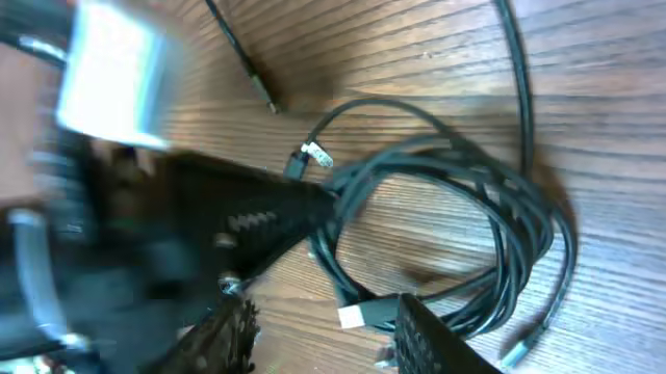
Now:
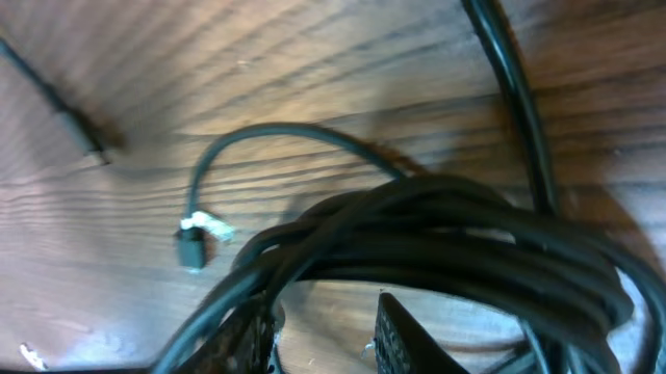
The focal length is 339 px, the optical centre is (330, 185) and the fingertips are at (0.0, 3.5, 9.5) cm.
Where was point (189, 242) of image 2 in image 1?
[299, 161]
